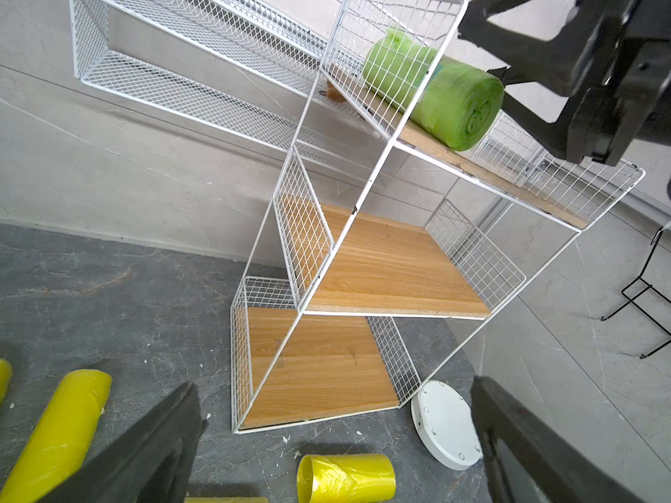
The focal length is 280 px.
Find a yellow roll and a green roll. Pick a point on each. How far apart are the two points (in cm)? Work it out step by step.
Yellow roll: pixel (348, 479), depth ~ 35.8 cm
Green roll: pixel (457, 107), depth ~ 19.5 cm
Offset in the image plane ~ 37.5 cm
Depth offset = 35.8 - 19.5 = 16.3 cm
Distance = sqrt(offset in the image plane**2 + depth offset**2) = sqrt(37.5**2 + 16.3**2) = 40.9 cm
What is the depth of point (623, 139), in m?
0.155
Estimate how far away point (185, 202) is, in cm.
54.2
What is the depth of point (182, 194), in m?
0.531
